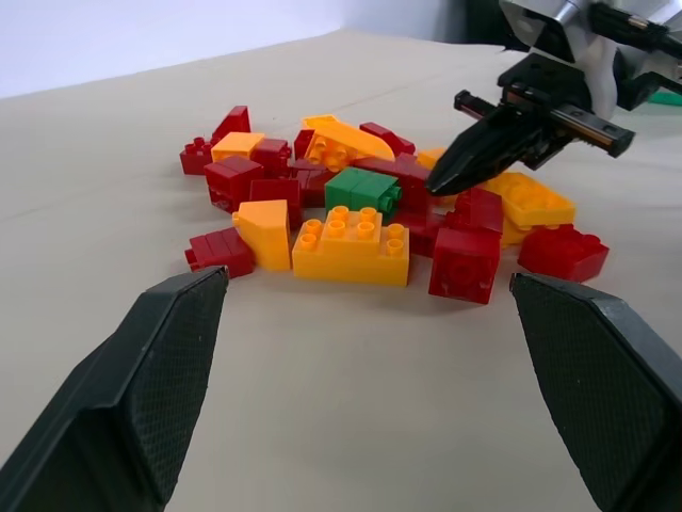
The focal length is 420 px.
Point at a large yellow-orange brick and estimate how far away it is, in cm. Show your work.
Pixel: (261, 221)
Edge pixels: (259, 202), (263, 267)
Span in pixels = sqrt((263 - 259)^2 + (267 - 202)^2) = 65 px
Physical span ≈ 3.6 cm
Depth = focal length * physical span / span in pixels = 420 * 3.6 / 65 = 23.3 cm
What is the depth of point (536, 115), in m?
0.24
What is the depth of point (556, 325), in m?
0.08
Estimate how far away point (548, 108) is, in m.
0.23
